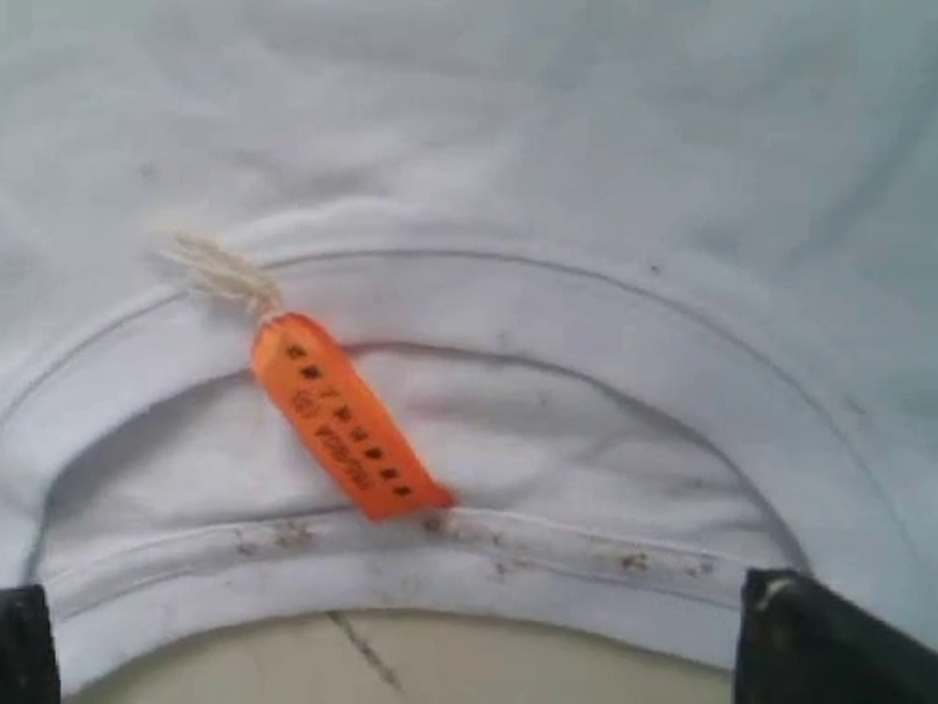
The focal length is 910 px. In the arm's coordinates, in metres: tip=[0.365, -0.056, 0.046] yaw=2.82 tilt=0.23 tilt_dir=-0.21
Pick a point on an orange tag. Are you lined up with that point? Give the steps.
Orange tag: at (305, 370)
Where the gripper would land: (455, 469)
Gap right in the picture ≈ -0.026 m
Gap up in the picture ≈ 0.021 m
Picture right, in the arm's axes = (cos(yaw), sin(yaw)) = (cos(2.82), sin(2.82)) = (-0.949, 0.316)
Picture up, in the arm's axes = (-sin(yaw), cos(yaw)) = (-0.316, -0.949)
Move = gap right × picture right + gap up × picture up = -0.026 × (-0.949, 0.316) + 0.021 × (-0.316, -0.949) = (0.018, -0.028) m
Goal = tip + move = (0.365, -0.056) + (0.018, -0.028) = (0.383, -0.084) m
Distance to move = √(0.018² + (-0.028)²) = 0.033 m
Lined up (within 0.02 m)? 0.033 ≥ 0.02, so no
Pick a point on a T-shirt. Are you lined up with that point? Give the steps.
T-shirt: at (637, 250)
Where the gripper would land: (455, 469)
Gap right in the picture ≈ 0.028 m
Gap up in the picture ≈ 0.041 m
Picture right, in the arm's axes = (cos(yaw), sin(yaw)) = (cos(2.82), sin(2.82)) = (-0.949, 0.316)
Picture up, in the arm's axes = (-sin(yaw), cos(yaw)) = (-0.316, -0.949)
Move = gap right × picture right + gap up × picture up = 0.028 × (-0.949, 0.316) + 0.041 × (-0.316, -0.949) = (-0.040, -0.030) m
Goal = tip + move = (0.365, -0.056) + (-0.040, -0.030) = (0.325, -0.086) m
Distance to move = √((-0.040)² + (-0.030)²) = 0.050 m
Lined up (within 0.02 m)? 0.050 ≥ 0.02, so no
